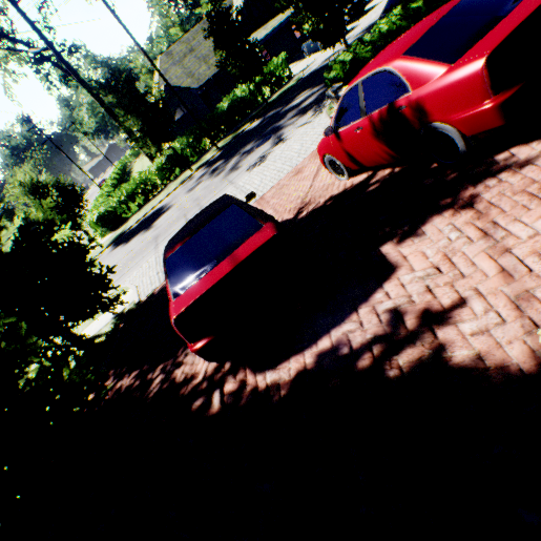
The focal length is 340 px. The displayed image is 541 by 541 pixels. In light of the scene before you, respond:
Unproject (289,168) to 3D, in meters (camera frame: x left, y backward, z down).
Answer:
(-0.70, -12.43, -3.75)

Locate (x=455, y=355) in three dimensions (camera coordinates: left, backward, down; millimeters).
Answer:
(-1431, -2557, 661)

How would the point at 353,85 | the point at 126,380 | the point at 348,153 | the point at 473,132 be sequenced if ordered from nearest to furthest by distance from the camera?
the point at 473,132
the point at 353,85
the point at 348,153
the point at 126,380

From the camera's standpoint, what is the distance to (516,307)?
98.1 inches

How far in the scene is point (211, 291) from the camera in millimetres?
3767

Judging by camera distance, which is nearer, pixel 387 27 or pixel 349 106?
pixel 349 106

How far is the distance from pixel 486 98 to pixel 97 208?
26.8 metres

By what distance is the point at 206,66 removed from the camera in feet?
110

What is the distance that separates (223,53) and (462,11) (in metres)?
20.0

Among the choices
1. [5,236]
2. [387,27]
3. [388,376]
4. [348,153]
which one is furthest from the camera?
[387,27]

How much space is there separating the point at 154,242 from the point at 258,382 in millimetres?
13997

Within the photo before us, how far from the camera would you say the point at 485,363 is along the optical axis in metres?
2.36

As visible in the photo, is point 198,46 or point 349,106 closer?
point 349,106

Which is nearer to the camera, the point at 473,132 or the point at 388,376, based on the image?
the point at 388,376

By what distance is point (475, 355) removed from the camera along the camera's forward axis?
2455mm

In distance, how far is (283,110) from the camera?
20053 mm

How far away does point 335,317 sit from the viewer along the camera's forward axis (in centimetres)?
383

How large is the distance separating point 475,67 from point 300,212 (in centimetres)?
455

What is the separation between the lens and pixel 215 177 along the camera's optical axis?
18.5 metres

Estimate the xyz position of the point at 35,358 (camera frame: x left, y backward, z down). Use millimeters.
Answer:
(4336, -6313, 1631)

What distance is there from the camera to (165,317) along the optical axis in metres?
8.45

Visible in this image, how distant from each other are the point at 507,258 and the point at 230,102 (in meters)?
25.8

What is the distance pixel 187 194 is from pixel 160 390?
15.7 metres
